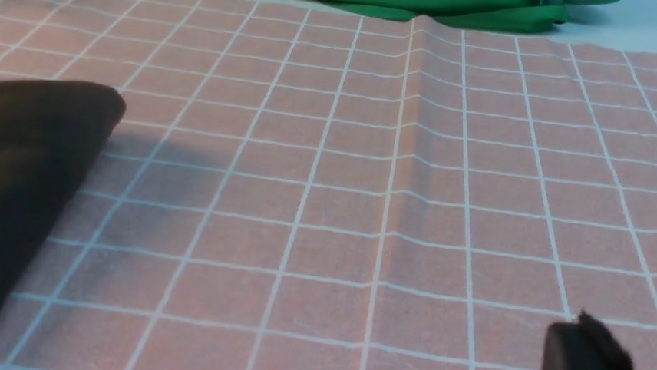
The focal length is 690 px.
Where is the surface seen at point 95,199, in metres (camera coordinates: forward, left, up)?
(0.404, 0.130, -0.008)

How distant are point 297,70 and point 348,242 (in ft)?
0.688

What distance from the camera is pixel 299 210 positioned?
1.334 ft

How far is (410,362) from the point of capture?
31.9 centimetres

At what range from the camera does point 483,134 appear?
488 mm

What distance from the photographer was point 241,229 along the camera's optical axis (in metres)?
0.390

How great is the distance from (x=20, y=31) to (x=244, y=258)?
32.1 cm

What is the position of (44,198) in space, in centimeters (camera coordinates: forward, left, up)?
(36.3, 14.1, -0.7)

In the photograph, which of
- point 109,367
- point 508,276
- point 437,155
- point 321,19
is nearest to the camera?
point 109,367

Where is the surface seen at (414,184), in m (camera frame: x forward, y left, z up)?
(0.435, -0.054, 0.000)

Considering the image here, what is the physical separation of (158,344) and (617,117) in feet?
1.244

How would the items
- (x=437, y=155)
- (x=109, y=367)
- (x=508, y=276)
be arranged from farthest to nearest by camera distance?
(x=437, y=155) > (x=508, y=276) > (x=109, y=367)

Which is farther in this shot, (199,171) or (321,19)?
(321,19)

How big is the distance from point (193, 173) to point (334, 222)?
95 mm

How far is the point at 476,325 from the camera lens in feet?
1.115

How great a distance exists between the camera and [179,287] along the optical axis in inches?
13.84

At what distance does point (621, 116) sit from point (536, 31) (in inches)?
6.39

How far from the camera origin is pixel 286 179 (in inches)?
17.02

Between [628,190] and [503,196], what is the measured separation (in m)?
0.086

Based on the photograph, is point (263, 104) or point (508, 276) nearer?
point (508, 276)

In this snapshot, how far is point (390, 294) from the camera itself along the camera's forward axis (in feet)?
1.160

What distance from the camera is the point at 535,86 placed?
1.819 ft
